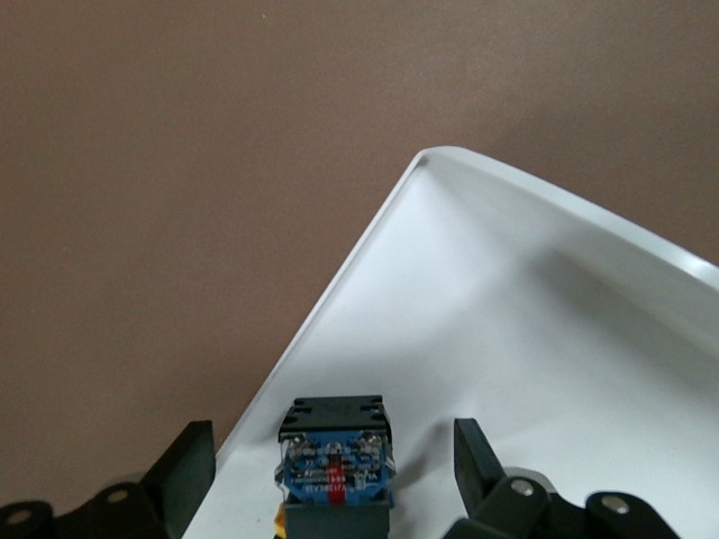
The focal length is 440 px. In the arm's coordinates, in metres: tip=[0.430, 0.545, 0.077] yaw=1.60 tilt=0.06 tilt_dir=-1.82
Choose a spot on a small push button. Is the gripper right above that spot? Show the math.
Small push button: at (334, 454)
Going straight down, the gripper lands at: (333, 429)
Gap right in the image ≈ 0.003 m
Gap up in the image ≈ 0.006 m (measured parallel to the ground, though from here the point appears below the landing spot)
Image right, in the arm's axes = (cos(yaw), sin(yaw)) = (cos(1.60), sin(1.60)) = (-0.029, 1.000)
Image up, in the arm's axes = (-sin(yaw), cos(yaw)) = (-1.000, -0.029)
Move = gap right × image right + gap up × image up = 0.003 × (-0.029, 1.000) + 0.006 × (-1.000, -0.029) = (-0.006, 0.003) m
Target = tip + move = (0.430, 0.545) + (-0.006, 0.003) = (0.424, 0.548) m
Length of the move = √((-0.006)² + 0.003²) = 0.007 m
Lined up (within 0.02 m)? 0.007 < 0.02, so yes
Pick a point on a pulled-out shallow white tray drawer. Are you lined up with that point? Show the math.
Pulled-out shallow white tray drawer: at (539, 337)
Going straight down, the gripper lands at: (333, 429)
Gap right in the image ≈ 0.075 m
Gap up in the image ≈ 0.035 m
Image right, in the arm's axes = (cos(yaw), sin(yaw)) = (cos(1.60), sin(1.60)) = (-0.029, 1.000)
Image up, in the arm's axes = (-sin(yaw), cos(yaw)) = (-1.000, -0.029)
Move = gap right × image right + gap up × image up = 0.075 × (-0.029, 1.000) + 0.035 × (-1.000, -0.029) = (-0.037, 0.074) m
Target = tip + move = (0.430, 0.545) + (-0.037, 0.074) = (0.393, 0.619) m
Length of the move = √((-0.037)² + 0.074²) = 0.083 m
Lined up (within 0.02 m)? 0.083 ≥ 0.02, so no
